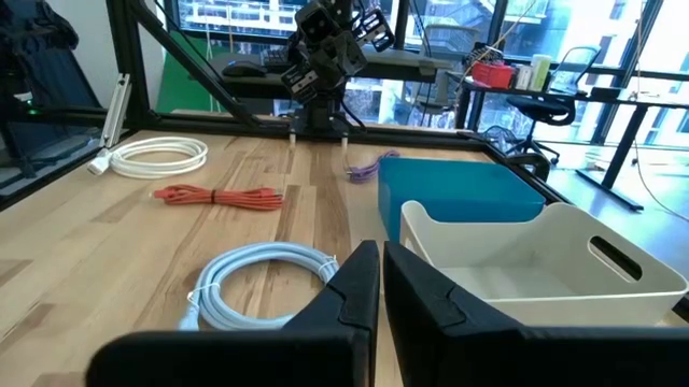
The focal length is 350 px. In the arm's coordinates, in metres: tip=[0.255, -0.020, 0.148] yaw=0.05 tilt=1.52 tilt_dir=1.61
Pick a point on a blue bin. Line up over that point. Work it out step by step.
Blue bin: at (467, 191)
Going straight down, the gripper lands: below the picture
Gap right in the picture: about 0.132 m
Gap up in the picture: about 0.281 m
Picture right, in the arm's axes = (cos(yaw), sin(yaw)) = (cos(0.05), sin(0.05)) = (0.999, 0.050)
Picture up, in the arm's axes = (-sin(yaw), cos(yaw)) = (-0.050, 0.999)
Move = gap right * picture right + gap up * picture up = 0.132 * (0.999, 0.050) + 0.281 * (-0.050, 0.999) = (0.118, 0.287) m
Target = tip + move = (0.255, -0.020) + (0.118, 0.287) = (0.373, 0.267) m
Distance to move = sqrt(0.118^2 + 0.287^2) = 0.310 m
Lined up to begin with (within 0.02 m)? 0.310 >= 0.02, so no
